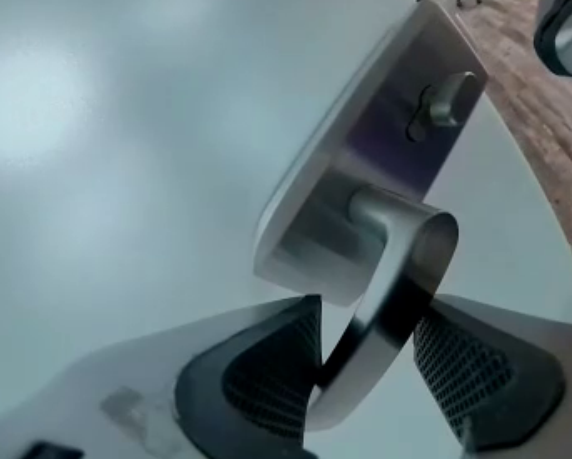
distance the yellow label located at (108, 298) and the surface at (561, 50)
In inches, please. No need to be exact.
I can't spot any yellow label.
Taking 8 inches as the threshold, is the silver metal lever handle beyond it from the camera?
No.
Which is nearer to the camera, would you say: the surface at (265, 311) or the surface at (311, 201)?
The surface at (265, 311).
